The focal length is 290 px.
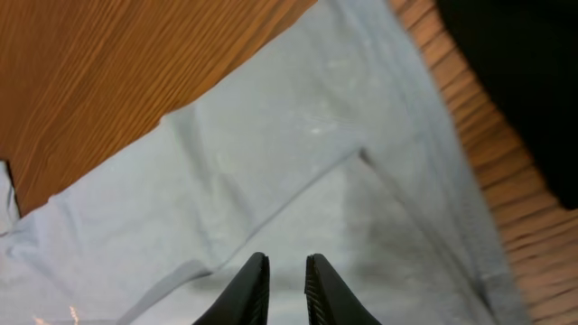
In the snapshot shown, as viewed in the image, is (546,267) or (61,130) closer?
(546,267)

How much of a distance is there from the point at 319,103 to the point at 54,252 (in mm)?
322

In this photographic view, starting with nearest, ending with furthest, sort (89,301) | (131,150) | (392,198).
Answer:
(392,198), (131,150), (89,301)

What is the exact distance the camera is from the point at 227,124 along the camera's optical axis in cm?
18.5

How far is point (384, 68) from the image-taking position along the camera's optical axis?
0.141 m

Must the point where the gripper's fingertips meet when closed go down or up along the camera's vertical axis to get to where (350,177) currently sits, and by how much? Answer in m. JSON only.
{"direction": "up", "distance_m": 0.026}

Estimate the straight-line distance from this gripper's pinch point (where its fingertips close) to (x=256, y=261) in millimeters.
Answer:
15

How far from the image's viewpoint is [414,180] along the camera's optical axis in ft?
0.470

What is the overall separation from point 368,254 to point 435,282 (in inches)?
1.37

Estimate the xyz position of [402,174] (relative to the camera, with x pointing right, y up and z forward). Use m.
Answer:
(0.058, -0.007, 0.145)

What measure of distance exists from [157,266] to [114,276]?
0.205ft

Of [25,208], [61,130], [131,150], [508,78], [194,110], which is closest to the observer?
[508,78]

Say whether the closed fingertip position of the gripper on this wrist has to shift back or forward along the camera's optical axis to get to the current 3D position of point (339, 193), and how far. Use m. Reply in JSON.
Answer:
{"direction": "forward", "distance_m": 0.066}

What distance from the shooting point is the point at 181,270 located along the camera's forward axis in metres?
0.224

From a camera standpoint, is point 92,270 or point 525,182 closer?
point 525,182

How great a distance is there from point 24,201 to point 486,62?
42.3cm

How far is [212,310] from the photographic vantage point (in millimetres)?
59

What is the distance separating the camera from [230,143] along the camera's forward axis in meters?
0.186

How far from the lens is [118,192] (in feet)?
0.794

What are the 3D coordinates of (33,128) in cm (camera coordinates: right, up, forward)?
(-24.6, 3.2, 28.3)

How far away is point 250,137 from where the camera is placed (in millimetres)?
179

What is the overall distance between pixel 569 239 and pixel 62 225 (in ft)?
1.243

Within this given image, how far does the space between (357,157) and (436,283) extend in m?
0.075

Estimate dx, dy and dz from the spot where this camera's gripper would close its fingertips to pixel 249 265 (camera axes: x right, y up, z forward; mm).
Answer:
(-10, 6, -13)

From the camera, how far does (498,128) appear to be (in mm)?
126

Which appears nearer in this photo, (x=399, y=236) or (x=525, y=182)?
(x=525, y=182)

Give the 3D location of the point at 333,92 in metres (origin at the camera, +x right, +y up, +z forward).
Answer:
(0.025, 0.036, 0.153)
